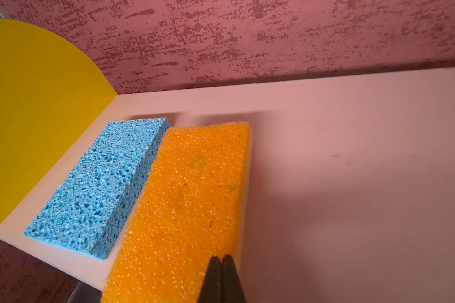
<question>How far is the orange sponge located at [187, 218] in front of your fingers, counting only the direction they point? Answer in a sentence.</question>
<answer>Along the gripper's pointing direction, the orange sponge located at [187, 218] lies ahead of the fingertips by 1.1 inches.</answer>
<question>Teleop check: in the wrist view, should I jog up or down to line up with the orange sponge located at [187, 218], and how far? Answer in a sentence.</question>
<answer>According to the wrist camera, the orange sponge located at [187, 218] sits relative to the claw's center line at 0.1 inches up.</answer>
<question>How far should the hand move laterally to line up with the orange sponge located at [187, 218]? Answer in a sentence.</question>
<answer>The left-right offset of the orange sponge located at [187, 218] with respect to the end effector is 0.6 inches to the left.</answer>
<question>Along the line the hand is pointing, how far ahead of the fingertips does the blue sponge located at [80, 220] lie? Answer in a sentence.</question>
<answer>To be level with the blue sponge located at [80, 220], the gripper must still advance 2.1 inches.</answer>
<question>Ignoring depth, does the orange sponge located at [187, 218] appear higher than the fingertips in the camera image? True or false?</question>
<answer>True.</answer>
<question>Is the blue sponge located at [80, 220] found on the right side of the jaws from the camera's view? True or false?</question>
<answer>False.</answer>
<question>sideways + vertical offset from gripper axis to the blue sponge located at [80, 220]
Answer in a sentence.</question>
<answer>It's 3.9 inches to the left and 0.9 inches down in the gripper's frame.</answer>
